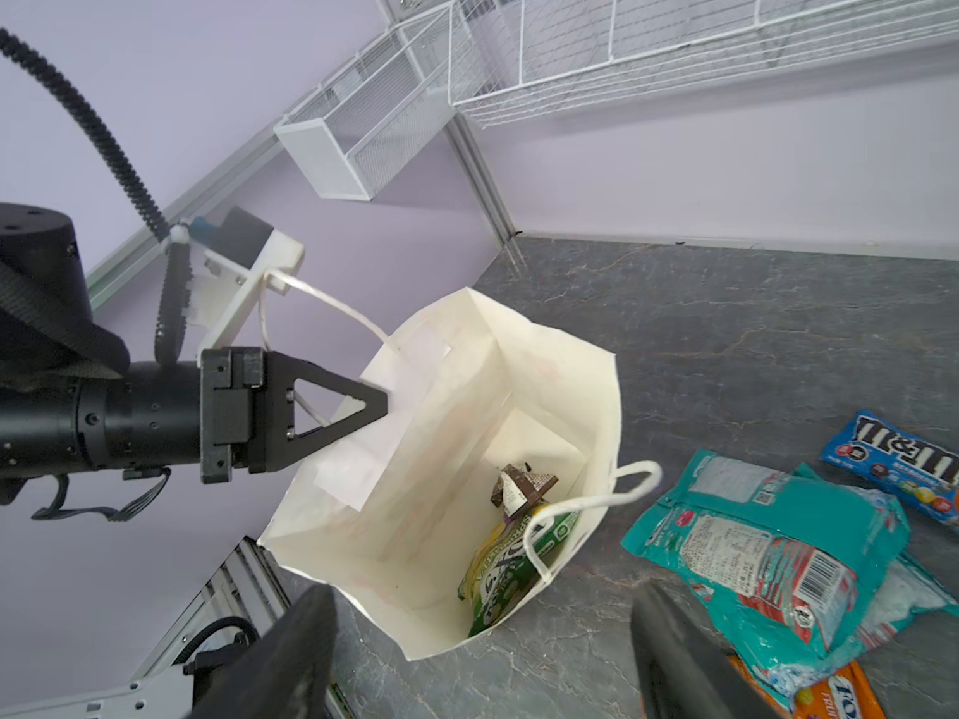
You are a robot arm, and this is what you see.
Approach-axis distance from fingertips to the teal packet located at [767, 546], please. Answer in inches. 6.2 inches
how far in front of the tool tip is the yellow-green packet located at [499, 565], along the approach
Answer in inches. 7.4 inches
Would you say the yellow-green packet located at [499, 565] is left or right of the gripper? right
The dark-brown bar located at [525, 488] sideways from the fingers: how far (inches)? right: 1.8 inches
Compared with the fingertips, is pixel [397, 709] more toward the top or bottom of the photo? bottom
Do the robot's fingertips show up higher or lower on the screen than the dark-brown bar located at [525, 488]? lower
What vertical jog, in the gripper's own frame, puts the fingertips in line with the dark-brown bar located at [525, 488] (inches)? down: 7.7 inches
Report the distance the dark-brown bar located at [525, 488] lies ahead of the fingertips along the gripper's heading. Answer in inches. 10.0 inches
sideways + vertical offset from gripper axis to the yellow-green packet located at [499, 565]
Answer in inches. right: 0.7 inches and down: 8.5 inches
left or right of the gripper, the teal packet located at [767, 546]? right
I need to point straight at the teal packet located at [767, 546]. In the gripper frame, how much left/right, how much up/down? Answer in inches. right: 8.3 inches and down: 6.4 inches
